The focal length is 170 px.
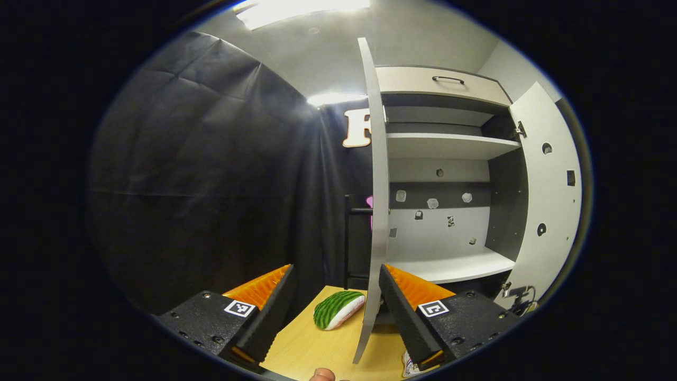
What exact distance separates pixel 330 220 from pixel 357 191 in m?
0.293

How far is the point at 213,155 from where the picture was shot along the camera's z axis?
43.0cm

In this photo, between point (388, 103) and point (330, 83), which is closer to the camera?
point (388, 103)

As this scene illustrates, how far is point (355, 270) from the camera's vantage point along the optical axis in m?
1.130

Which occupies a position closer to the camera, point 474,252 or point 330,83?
point 474,252

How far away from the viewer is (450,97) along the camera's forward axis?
369 mm

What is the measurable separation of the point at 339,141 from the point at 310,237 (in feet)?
2.522

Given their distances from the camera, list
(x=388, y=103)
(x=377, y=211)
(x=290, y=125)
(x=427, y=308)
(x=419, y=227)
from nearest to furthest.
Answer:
1. (x=427, y=308)
2. (x=377, y=211)
3. (x=388, y=103)
4. (x=419, y=227)
5. (x=290, y=125)

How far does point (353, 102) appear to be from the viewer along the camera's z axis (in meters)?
1.107

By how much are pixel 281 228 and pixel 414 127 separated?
0.829 m

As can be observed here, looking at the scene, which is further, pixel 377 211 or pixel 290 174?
pixel 290 174

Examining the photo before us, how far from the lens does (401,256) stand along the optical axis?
0.611m

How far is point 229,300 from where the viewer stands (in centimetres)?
6.3

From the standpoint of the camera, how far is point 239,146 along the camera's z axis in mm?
528

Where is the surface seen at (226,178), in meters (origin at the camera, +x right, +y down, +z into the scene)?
(-0.386, -0.060, 0.490)

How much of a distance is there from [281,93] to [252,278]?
1.007m

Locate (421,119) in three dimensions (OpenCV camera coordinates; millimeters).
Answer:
(357, -359, 600)

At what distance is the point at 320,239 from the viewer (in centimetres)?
116.6

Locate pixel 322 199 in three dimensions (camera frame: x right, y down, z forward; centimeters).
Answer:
(-11.3, 4.6, 117.9)

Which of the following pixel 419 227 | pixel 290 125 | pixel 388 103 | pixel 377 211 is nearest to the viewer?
pixel 377 211

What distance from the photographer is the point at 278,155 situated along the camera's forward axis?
2.485 ft

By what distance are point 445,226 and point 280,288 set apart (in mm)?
697

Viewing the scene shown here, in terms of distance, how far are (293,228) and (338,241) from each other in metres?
0.393
